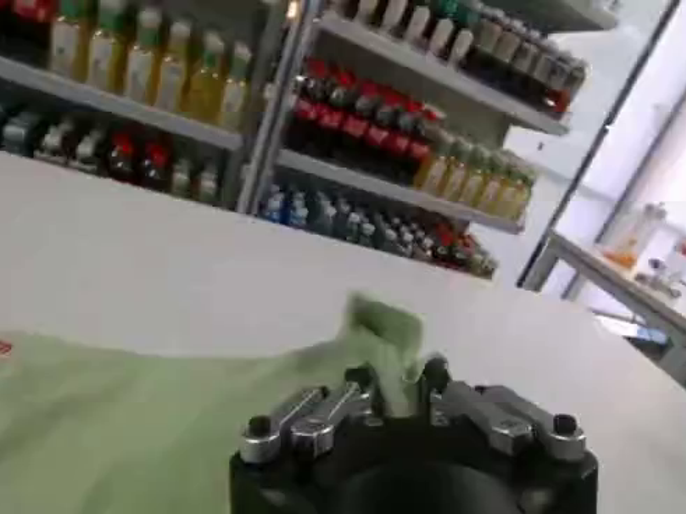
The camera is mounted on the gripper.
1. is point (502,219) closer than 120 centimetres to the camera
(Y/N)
N
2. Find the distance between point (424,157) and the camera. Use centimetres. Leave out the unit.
138.3
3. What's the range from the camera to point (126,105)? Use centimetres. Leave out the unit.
108.9
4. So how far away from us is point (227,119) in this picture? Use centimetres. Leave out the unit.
118.2
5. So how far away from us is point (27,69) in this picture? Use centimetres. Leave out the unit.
101.4
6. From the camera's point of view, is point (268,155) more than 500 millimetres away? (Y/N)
Y
